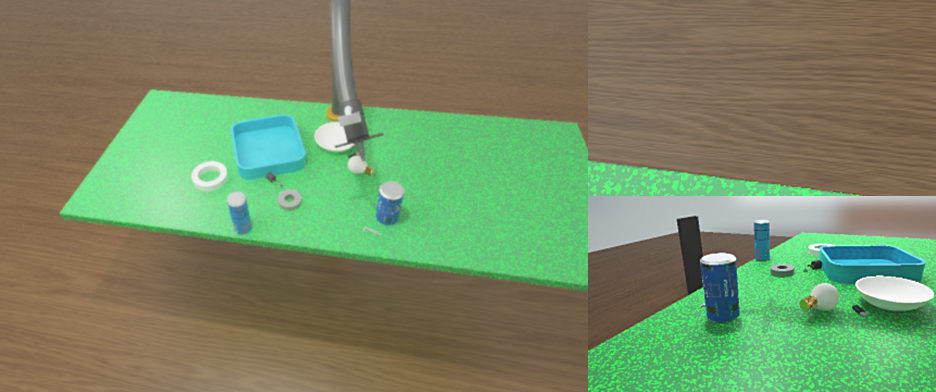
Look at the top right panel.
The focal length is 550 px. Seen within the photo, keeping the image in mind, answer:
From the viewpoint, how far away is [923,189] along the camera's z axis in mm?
1153

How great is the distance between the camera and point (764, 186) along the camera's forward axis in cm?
38.0

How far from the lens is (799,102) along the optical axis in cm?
139.8

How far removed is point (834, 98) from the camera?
1.371 metres
